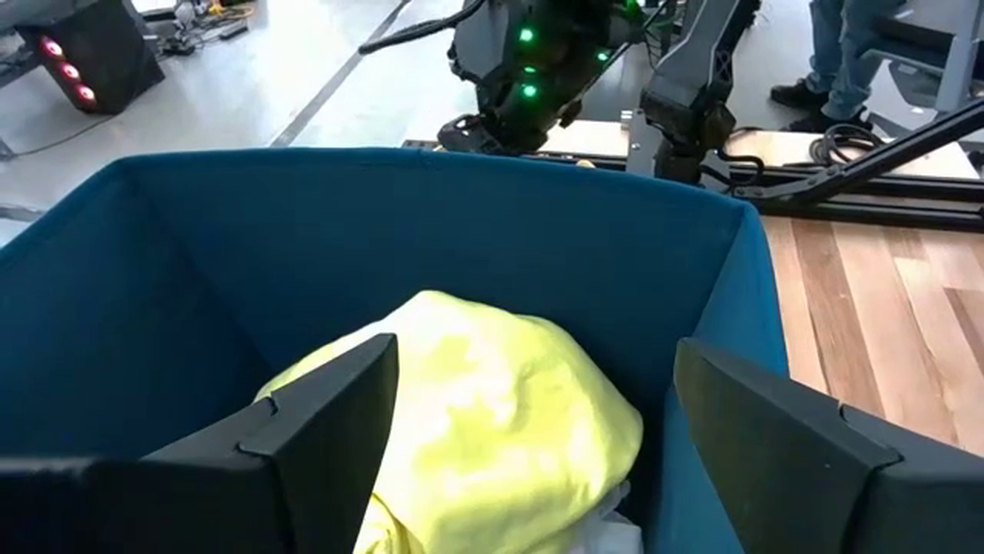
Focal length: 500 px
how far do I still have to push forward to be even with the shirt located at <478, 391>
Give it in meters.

around 0.173 meters

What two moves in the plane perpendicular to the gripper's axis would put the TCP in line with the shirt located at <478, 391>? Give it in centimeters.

2.1 centimeters to the left, 11.5 centimeters down

